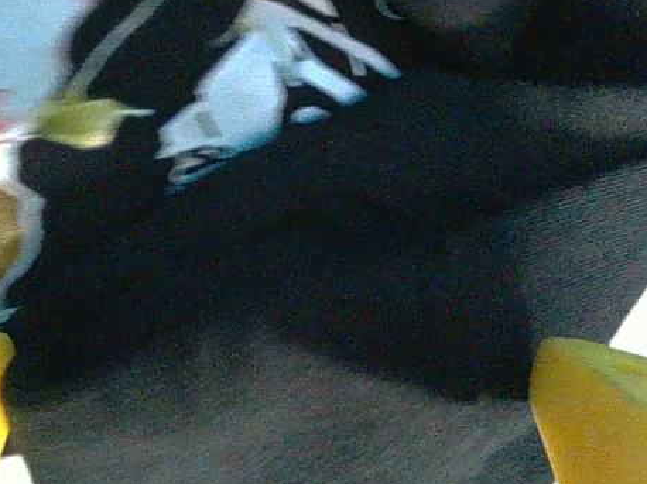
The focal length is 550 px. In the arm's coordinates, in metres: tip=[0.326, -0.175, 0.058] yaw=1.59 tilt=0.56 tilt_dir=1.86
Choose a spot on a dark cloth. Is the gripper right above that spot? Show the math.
Dark cloth: pixel (349, 249)
Where the gripper would land: (272, 364)
Error right in the image ≈ 0.017 m
Error up in the image ≈ 0.017 m
Image right, in the arm's axes = (cos(yaw), sin(yaw)) = (cos(1.59), sin(1.59)) = (-0.019, 1.000)
Image up, in the arm's axes = (-sin(yaw), cos(yaw)) = (-1.000, -0.019)
Move = error right · image right + error up · image up = 0.017 · (-0.019, 1.000) + 0.017 · (-1.000, -0.019) = (-0.017, 0.017) m
Target = tip + move = (0.326, -0.175) + (-0.017, 0.017) = (0.309, -0.158) m
Distance to move = √((-0.017)² + 0.017²) = 0.024 m
Lined up (within 0.02 m)? 0.024 ≥ 0.02, so no
